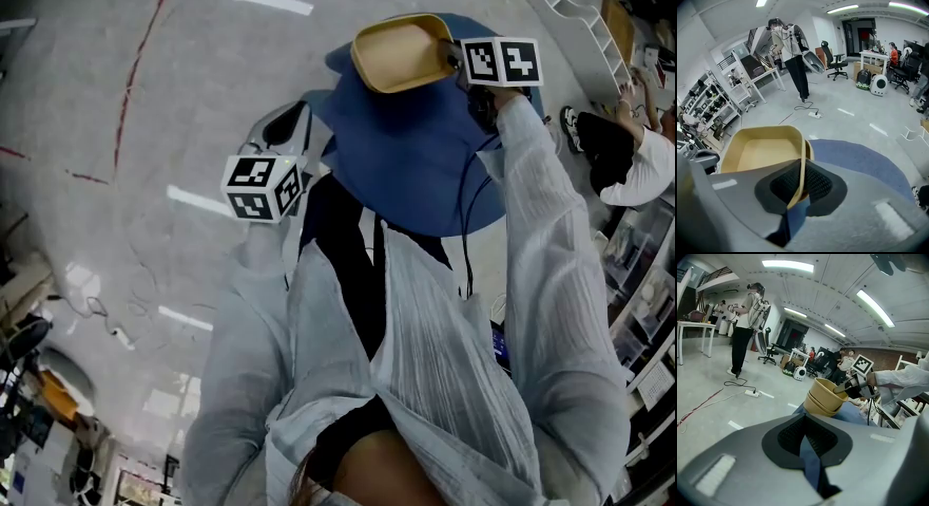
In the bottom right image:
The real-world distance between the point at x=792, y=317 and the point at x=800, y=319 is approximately 0.53 m.
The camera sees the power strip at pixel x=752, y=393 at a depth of 0.95 m.
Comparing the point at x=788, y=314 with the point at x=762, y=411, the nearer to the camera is the point at x=762, y=411.
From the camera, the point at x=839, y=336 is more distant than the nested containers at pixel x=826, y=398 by 3.71 m.
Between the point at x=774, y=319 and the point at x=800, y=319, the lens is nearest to the point at x=774, y=319.
